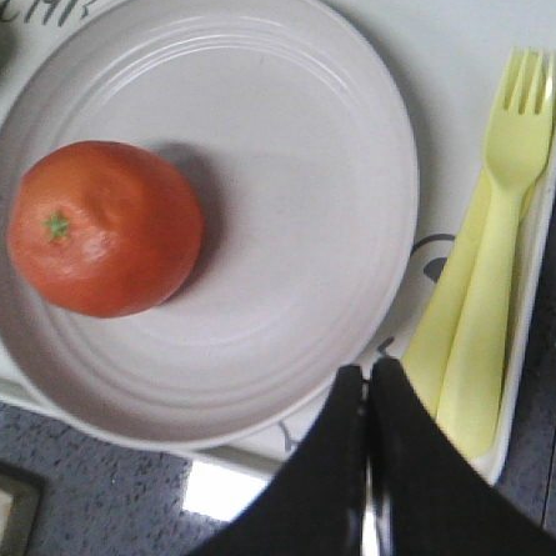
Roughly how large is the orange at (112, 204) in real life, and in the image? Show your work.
Physical size ≈ 6.6 cm
Endpoints: (81, 311), (130, 145)
Size in the image = sqrt((130 - 81)^2 + (311 - 145)^2) = 173 px
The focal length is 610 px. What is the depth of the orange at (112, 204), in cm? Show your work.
Distance from the camera = focal length * physical size / size in the image = 610 * 6.6 / 173 = 23.3 cm
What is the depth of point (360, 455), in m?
0.09
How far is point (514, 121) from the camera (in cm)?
24.4
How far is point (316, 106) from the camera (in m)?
0.28
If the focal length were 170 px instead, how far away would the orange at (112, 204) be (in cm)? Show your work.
Distance from the camera = focal length * physical size / size in the image = 170 * 6.6 / 173 = 6.5 cm
